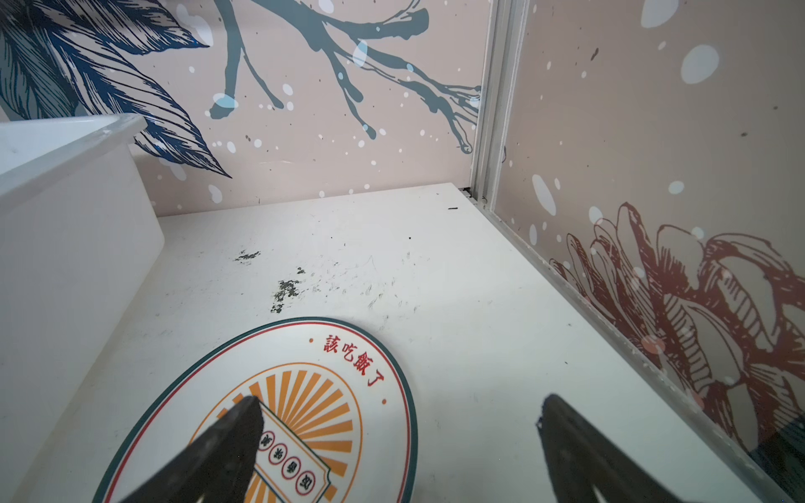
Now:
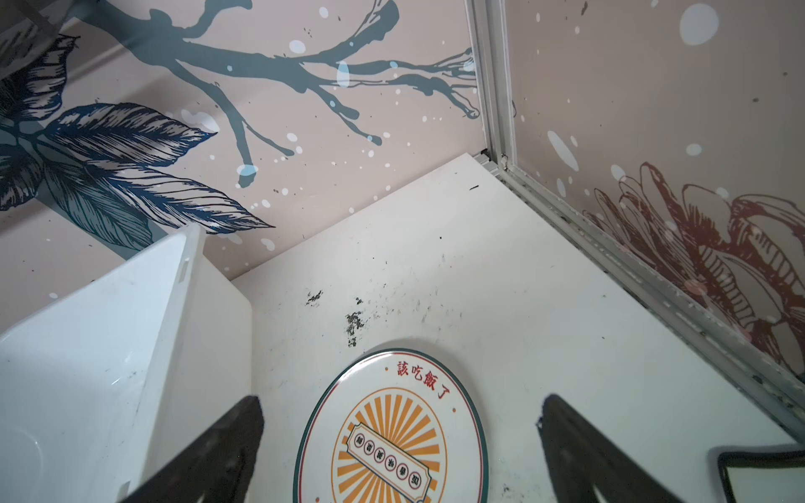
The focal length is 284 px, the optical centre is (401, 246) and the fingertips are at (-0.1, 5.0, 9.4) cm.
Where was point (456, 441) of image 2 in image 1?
[377, 440]
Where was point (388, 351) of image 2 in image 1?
[320, 320]
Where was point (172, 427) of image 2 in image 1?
out of view
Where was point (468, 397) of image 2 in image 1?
[408, 390]
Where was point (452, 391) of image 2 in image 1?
[387, 379]
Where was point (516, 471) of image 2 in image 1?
[446, 495]
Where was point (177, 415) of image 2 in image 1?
out of view
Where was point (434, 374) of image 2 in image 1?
[370, 357]
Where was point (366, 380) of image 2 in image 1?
[279, 348]
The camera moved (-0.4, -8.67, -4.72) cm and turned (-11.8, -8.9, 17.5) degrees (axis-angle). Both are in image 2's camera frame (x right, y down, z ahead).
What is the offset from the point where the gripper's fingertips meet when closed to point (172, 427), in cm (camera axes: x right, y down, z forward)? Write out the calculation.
Match in image 1: out of view, so can't triangulate
Estimated depth ≈ 21.4 cm
Right of the camera ≈ -17.4 cm
Down from the camera ≈ 12.8 cm
From the fingertips = (right, down, depth) − fingertips = (-17.4, 12.8, 21.4) − (-0.1, 5.0, 9.4) = (-17.3, 7.8, 12.0) cm
Between the fingers? no
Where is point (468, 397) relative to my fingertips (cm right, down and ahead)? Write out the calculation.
Match in image 1: (408, 390)
Lens distortion: small
With the camera's turn undone = (408, 390) rotated by (11.8, 8.9, -17.5) degrees = (483, 311)
Disparity in y = 311 − 397 = -86 px
Pixels from centre = 311 − 246 = 65 px
Depth = (focal length × move down − pixels from centre × move ahead) / disparity = (284 × (-8.67) − 65 × (-4.72)) / (-86) = (-2462.28 − (-306.8)) / (-86) = -2155.48 / (-86) = 25.1 cm
Right of the camera ≈ 6.0 cm
Down from the camera ≈ 12.6 cm
From the fingertips = (right, down, depth) − fingertips = (6.0, 12.6, 25.1) − (-0.1, 5.0, 9.4) = (6.1, 7.6, 15.7) cm
Between the fingers? no
